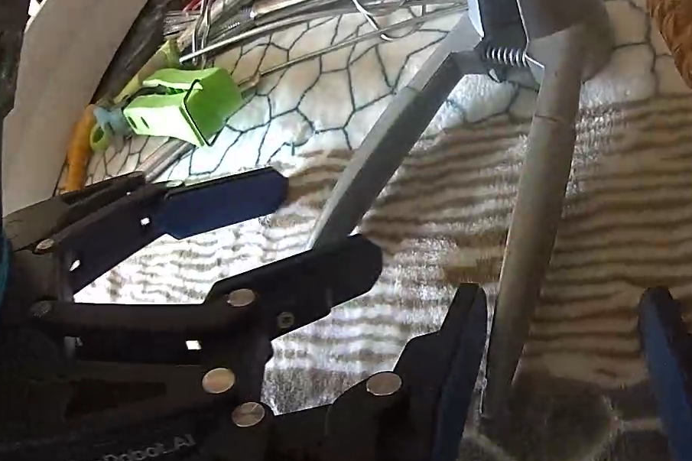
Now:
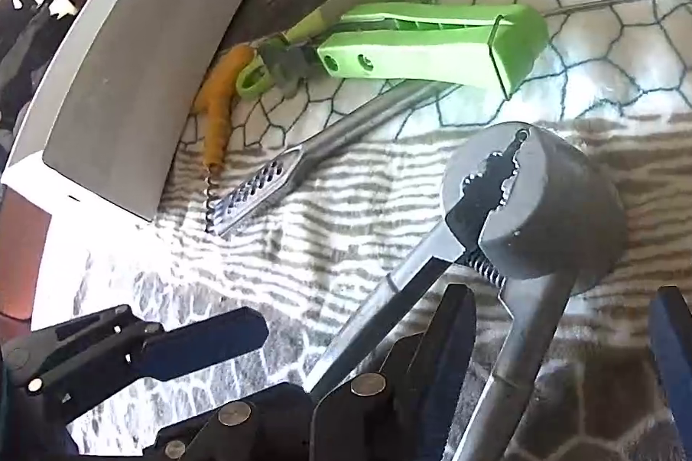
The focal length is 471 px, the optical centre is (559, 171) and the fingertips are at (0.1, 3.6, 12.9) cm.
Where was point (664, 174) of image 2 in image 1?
[308, 209]
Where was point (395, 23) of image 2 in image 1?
[162, 88]
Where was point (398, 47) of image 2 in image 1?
[155, 110]
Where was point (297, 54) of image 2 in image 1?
[118, 115]
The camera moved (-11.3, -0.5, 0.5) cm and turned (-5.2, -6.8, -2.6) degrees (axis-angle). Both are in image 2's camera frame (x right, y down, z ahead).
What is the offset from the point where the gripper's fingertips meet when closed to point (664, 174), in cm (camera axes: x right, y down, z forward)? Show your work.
In image 1: (308, 209)
Lens distortion: too large to triangulate
Depth: about 16.6 cm
Right of the camera = (x - centre x) * depth / focal length = (664 - 559) * 16.6 / 471 = 3.7 cm
Down from the camera = (y - centre y) * depth / focal length = (174 - 171) * 16.6 / 471 = 0.1 cm
Offset = (right, down, depth) - fingertips = (3.7, 0.1, 16.6) - (0.1, 3.6, 12.9) = (3.6, -3.5, 3.7) cm
Between the fingers? no
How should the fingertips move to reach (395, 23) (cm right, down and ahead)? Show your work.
In image 1: (162, 88)
Lens distortion: too large to triangulate
Depth: about 19.8 cm
Right of the camera: about -7.5 cm
Down from the camera: about -6.7 cm
Offset = (right, down, depth) - fingertips = (-7.5, -6.7, 19.8) - (0.1, 3.6, 12.9) = (-7.6, -10.3, 6.9) cm
Between the fingers? no
